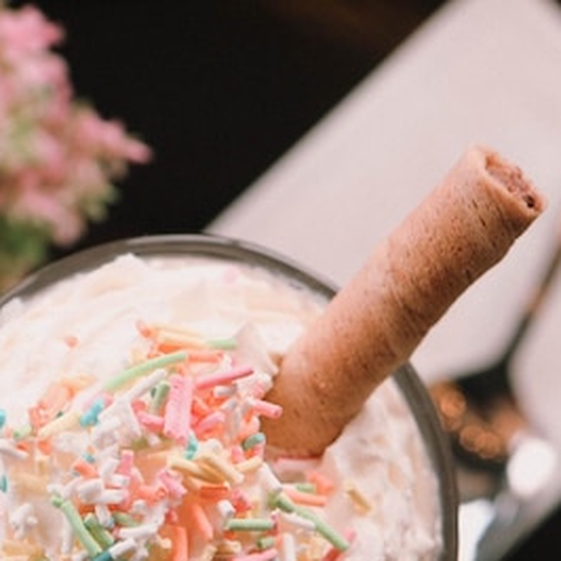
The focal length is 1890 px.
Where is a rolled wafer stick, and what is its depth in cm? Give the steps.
Position in the image: (399, 298)
Opposite edges: (271, 443), (515, 167)
Size in pixels = sqrt((515 - 271)^2 + (443 - 167)^2) = 368 px
Real size ≈ 5.0 cm
Distance = focal length * real size / size in pixels = 1890 * 5.0 / 368 = 25.7 cm
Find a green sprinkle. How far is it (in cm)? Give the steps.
Position in the image: (144, 370)
Opposite edges: (104, 387), (186, 353)
Size in pixels = sqrt((186 - 104)^2 + (387 - 353)^2) = 89 px
Real size ≈ 1.2 cm
Distance = focal length * real size / size in pixels = 1890 * 1.2 / 89 = 25.5 cm
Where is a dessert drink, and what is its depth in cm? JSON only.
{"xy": [171, 530], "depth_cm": 26.0}
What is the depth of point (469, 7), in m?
0.381
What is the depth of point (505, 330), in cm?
37.4
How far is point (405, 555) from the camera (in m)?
0.285
